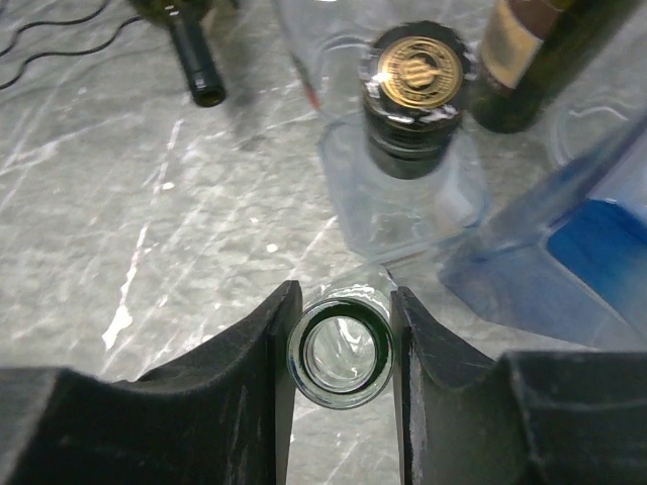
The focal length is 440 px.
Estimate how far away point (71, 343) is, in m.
0.381
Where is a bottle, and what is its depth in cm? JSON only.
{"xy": [546, 34], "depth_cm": 24.2}
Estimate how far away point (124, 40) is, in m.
0.415
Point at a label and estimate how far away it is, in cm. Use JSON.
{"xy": [419, 75], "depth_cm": 10.6}
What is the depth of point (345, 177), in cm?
19.3
